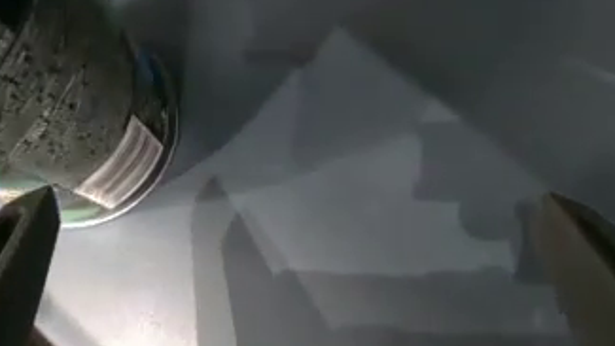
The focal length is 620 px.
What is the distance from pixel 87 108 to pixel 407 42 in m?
0.126

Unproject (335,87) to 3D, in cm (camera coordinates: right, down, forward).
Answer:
(0.9, -3.0, 22.6)

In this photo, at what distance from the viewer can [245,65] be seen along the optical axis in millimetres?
230

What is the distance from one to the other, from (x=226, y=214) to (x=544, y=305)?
108 mm

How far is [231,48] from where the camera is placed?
0.232 meters

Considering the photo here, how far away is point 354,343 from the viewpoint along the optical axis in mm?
200

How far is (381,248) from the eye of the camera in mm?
209

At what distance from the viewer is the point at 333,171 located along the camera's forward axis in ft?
0.713

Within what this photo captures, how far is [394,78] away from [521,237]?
70 millimetres

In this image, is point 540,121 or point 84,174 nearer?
point 84,174

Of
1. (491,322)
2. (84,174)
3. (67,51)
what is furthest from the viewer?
(491,322)

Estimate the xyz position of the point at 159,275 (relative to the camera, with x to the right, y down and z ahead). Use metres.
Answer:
(-0.051, 0.035, 0.208)

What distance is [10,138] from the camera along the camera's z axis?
0.125 m

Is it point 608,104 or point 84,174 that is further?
point 608,104

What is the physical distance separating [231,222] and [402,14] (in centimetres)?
9.8

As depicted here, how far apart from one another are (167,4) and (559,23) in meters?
0.142

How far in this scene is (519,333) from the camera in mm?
200

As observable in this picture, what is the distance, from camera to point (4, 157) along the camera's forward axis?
129 mm

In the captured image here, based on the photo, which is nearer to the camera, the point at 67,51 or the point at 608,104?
the point at 67,51

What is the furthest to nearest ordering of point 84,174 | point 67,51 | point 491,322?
point 491,322
point 84,174
point 67,51

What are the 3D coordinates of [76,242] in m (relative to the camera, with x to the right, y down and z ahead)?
(-0.082, 0.025, 0.212)

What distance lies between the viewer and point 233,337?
0.662 ft

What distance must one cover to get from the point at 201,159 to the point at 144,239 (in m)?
0.035
